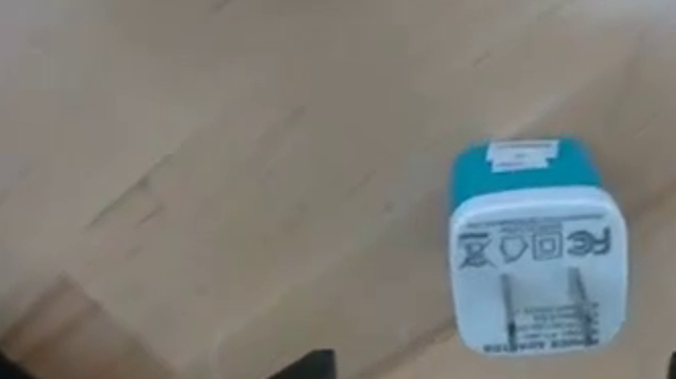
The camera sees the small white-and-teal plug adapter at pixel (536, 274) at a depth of 0.158 meters.
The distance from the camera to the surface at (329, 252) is 0.208 meters.
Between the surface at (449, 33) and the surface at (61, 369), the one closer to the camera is the surface at (449, 33).
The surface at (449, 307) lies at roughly 0.208 meters from the camera.
